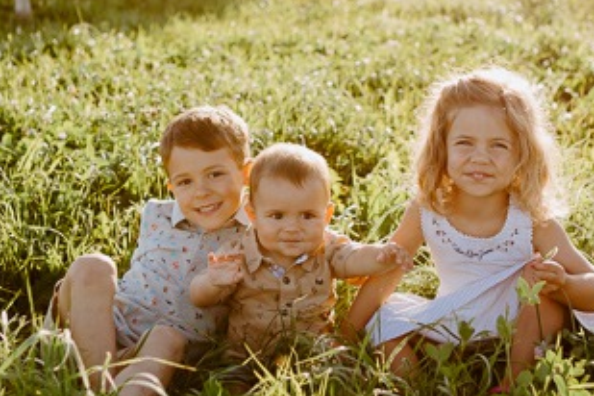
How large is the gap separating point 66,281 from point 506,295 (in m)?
1.54

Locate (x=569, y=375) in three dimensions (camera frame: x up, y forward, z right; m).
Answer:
(-0.51, 2.97, 0.79)

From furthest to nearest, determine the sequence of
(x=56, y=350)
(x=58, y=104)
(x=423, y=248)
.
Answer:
(x=58, y=104)
(x=423, y=248)
(x=56, y=350)

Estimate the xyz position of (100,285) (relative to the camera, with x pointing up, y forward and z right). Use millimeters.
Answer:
(-293, 3429, -664)

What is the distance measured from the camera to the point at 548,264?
3.29 m

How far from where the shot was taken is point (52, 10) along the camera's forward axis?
10.2 metres

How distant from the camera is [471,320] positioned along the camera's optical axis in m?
3.32

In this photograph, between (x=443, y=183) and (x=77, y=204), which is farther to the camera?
(x=77, y=204)

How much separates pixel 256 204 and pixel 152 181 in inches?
48.0

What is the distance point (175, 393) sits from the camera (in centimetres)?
318

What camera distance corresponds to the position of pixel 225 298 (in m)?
3.60

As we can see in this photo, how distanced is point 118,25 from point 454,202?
5971 millimetres

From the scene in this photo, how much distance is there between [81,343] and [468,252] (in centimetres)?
137

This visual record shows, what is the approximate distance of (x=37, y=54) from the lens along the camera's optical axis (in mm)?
7015

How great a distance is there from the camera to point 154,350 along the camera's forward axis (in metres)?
3.22

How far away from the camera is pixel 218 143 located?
3.51 m

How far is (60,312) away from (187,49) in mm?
4279

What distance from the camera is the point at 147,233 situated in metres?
3.75

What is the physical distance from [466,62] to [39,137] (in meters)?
3.65

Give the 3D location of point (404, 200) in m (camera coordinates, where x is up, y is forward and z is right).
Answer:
(-0.01, 4.37, 0.47)

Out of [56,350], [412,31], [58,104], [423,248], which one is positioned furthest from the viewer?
[412,31]

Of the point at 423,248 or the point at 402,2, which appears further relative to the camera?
the point at 402,2
